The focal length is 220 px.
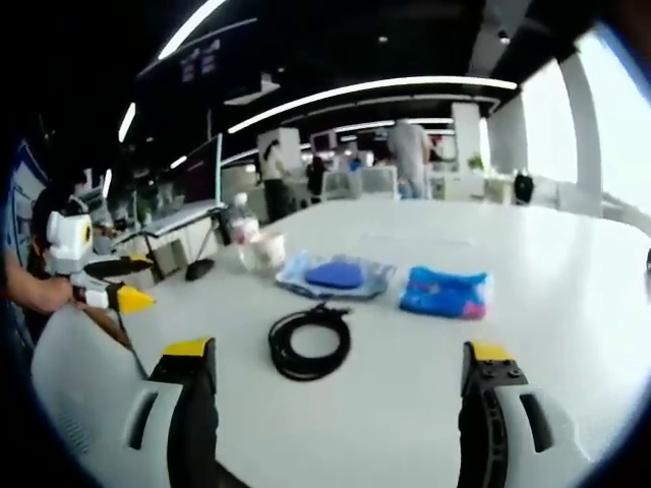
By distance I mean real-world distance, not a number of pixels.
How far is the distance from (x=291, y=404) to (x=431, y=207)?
2.869ft

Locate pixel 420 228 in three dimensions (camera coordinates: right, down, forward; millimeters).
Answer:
(260, -59, 622)

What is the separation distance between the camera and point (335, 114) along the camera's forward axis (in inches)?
204.31

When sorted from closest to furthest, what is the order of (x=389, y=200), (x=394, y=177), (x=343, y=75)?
(x=389, y=200) < (x=394, y=177) < (x=343, y=75)

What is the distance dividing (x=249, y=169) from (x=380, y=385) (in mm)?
5617

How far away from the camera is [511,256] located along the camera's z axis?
373 mm

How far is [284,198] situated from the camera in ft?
11.696

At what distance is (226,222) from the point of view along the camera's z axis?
0.794 meters

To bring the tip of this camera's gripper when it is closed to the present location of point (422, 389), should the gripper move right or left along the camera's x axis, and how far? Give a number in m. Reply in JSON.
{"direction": "right", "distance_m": 0.076}

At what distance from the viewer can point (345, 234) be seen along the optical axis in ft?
2.126

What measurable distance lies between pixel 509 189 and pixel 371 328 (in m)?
3.929

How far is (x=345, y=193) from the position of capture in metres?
3.010

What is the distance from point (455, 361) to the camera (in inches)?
7.49

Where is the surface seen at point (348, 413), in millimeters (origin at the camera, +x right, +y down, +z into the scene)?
(12, 156, 159)

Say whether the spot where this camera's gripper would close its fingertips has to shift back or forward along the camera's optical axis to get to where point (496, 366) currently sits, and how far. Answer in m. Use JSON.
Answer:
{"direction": "back", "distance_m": 0.064}

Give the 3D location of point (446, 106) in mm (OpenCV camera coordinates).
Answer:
(2975, -3807, 4323)

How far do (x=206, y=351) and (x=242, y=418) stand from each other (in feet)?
0.475

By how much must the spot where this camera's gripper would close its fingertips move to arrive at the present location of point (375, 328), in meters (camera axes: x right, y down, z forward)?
(0.042, 0.052, 0.140)

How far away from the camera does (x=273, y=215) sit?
12.046 ft

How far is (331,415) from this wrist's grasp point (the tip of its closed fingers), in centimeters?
10.8

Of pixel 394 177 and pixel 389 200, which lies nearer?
pixel 389 200

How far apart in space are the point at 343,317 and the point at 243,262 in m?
0.309

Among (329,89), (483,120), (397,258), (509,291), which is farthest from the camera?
(483,120)

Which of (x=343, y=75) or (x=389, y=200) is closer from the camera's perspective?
(x=389, y=200)

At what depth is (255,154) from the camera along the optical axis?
17.522ft

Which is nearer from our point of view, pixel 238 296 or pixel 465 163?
pixel 238 296

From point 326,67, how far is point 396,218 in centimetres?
360.0
